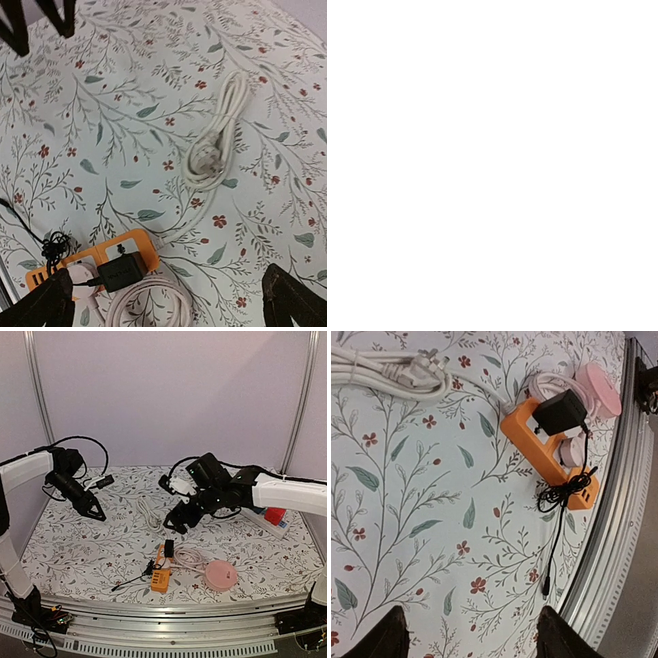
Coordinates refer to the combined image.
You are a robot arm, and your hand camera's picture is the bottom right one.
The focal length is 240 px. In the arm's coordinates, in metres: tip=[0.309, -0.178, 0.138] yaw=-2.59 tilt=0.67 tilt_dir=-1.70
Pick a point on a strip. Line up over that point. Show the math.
Strip: at (548, 456)
Where the gripper would land: (406, 559)
Gap right in the image: about 0.149 m
Gap up in the image: about 0.107 m
Image right, in the arm's axes = (cos(yaw), sin(yaw)) = (cos(-2.59), sin(-2.59)) = (-0.852, -0.524)
Image up, in the arm's axes = (-sin(yaw), cos(yaw)) = (0.524, -0.852)
Move = gap right * image right + gap up * image up = 0.149 * (-0.852, -0.524) + 0.107 * (0.524, -0.852) = (-0.071, -0.169) m
Target = tip + move = (0.309, -0.178) + (-0.071, -0.169) = (0.238, -0.347) m
Length of the move = sqrt((-0.071)^2 + (-0.169)^2) = 0.183 m
Lined up before the move (within 0.02 m)? 0.183 >= 0.02, so no
